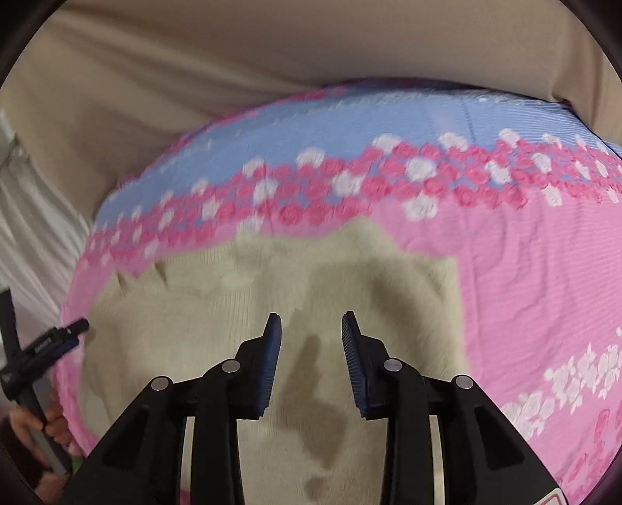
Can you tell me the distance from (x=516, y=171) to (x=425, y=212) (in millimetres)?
146

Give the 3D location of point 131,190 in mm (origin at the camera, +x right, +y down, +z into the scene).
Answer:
(-417, -151, 420)

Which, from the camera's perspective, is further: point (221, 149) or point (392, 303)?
point (221, 149)

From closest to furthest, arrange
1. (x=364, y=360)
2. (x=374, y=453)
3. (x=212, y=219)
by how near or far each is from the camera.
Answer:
(x=364, y=360) < (x=374, y=453) < (x=212, y=219)

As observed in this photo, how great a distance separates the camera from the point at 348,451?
0.429 ft

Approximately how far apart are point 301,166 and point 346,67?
226mm

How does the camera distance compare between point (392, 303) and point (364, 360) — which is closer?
point (364, 360)

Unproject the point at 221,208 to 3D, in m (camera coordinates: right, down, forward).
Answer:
(-0.119, -0.062, 0.286)

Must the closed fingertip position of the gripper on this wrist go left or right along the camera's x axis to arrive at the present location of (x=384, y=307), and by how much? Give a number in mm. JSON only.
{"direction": "right", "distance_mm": 48}

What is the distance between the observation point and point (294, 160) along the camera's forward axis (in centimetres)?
29.1

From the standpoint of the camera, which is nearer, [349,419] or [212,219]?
[349,419]

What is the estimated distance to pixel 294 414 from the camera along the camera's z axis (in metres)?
0.149

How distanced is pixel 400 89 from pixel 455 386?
42.0 centimetres

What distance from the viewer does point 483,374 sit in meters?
0.135

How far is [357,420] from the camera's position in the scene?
0.461 feet

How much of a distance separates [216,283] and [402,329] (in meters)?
0.165

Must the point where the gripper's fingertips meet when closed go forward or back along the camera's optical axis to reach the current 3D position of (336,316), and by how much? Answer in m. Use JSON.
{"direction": "forward", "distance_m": 0.044}

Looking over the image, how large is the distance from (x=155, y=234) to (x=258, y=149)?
0.200m

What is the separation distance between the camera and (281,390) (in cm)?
15.9

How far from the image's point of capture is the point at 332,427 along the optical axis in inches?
5.55

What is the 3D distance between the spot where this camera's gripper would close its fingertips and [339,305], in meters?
0.050

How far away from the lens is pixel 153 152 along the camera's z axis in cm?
47.8

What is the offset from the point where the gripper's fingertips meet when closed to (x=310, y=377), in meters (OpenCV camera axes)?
(-0.005, 0.049, 0.030)

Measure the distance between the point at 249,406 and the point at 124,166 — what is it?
70.6cm

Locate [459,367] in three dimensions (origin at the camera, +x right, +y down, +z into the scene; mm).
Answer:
(96, 74, 130)

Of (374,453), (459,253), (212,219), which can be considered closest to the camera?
(374,453)

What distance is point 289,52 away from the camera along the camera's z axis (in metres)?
0.299
